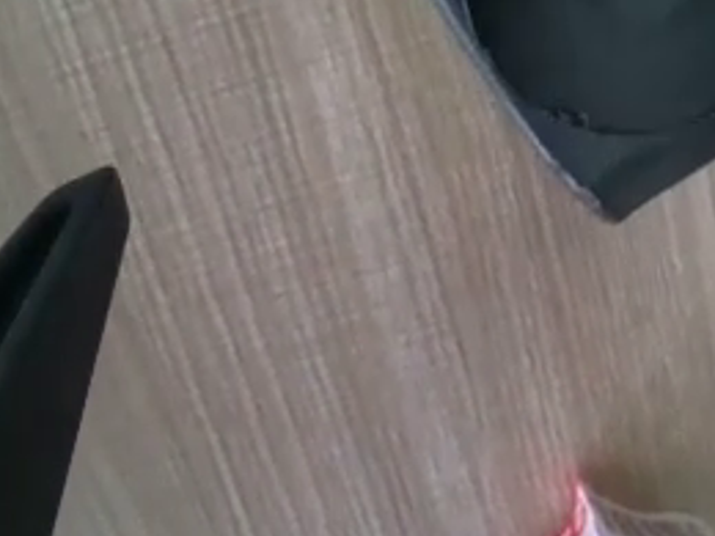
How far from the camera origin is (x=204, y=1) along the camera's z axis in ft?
0.71

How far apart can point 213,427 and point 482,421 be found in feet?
0.24

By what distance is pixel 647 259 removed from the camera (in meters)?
0.23

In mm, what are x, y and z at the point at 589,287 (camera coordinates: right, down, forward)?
(60, 5, 229)

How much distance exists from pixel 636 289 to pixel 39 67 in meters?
0.16

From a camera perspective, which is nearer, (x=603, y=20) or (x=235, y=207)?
(x=603, y=20)

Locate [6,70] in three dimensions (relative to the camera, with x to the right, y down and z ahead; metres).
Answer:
(-0.087, -0.050, 0.228)

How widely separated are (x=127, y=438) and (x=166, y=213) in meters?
0.07

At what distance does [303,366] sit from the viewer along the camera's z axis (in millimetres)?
244

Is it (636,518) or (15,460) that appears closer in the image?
(15,460)

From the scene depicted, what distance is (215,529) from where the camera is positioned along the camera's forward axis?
26.2 centimetres

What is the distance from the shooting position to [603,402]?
0.782 ft

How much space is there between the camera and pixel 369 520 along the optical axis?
25.7 centimetres

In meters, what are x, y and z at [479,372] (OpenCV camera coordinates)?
(0.033, 0.028, 0.239)

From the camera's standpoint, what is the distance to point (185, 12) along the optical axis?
0.22 metres

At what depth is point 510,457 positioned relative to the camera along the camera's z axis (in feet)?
0.81

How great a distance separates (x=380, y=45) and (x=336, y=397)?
0.309 ft

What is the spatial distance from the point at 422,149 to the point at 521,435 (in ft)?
0.27

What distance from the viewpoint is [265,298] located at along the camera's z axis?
9.41 inches

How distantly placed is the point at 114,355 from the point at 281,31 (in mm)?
99

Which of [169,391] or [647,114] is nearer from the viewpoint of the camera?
[647,114]
